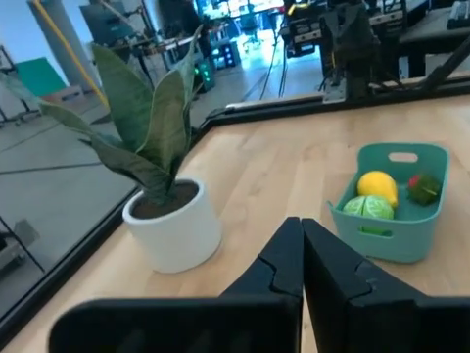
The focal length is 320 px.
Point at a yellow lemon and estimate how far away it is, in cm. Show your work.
Position in the image: (375, 184)
Edges: (360, 179), (396, 192)
Apparent size = √((396 - 360)² + (192 - 179)²) = 38 px
Real size ≈ 4.4 cm
Distance from the camera = focal length × real size / apparent size = 320 × 4.4 / 38 = 37.1 cm
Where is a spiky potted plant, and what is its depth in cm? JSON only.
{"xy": [168, 215], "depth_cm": 33.8}
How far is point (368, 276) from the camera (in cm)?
6.6
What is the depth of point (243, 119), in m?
0.78
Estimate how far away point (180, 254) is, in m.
0.36
